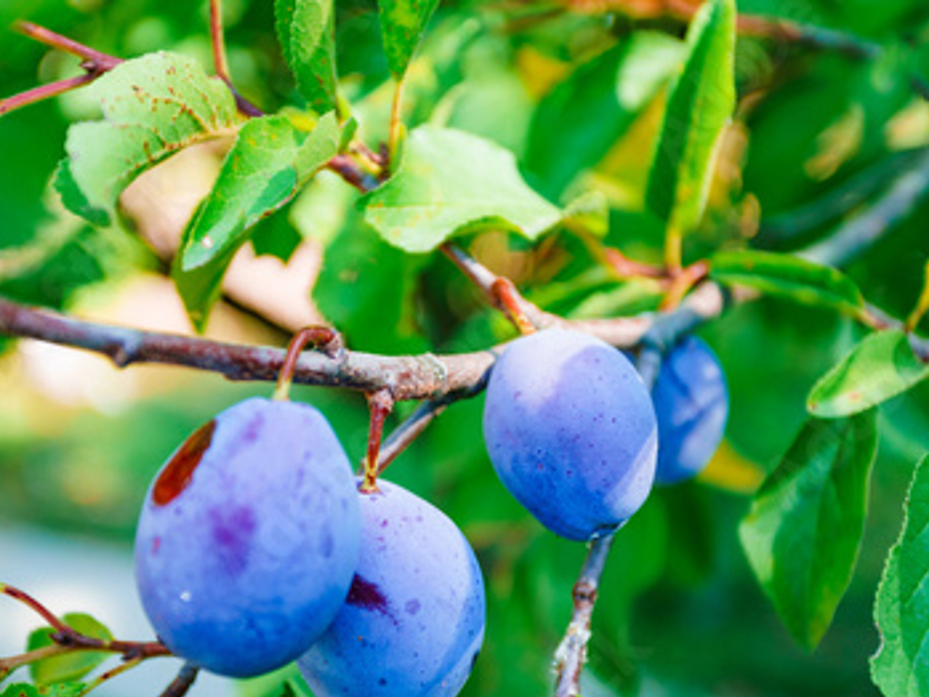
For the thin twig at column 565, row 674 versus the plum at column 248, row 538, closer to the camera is the plum.
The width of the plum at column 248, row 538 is 3.2 centimetres.
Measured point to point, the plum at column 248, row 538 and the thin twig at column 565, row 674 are 6.3 centimetres apart.
